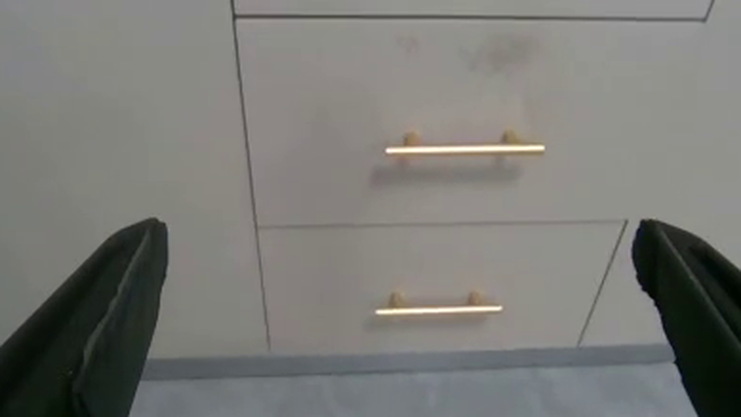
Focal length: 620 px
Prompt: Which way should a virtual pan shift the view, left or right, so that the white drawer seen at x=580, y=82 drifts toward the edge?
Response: Left

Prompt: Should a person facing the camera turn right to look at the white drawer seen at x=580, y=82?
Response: No

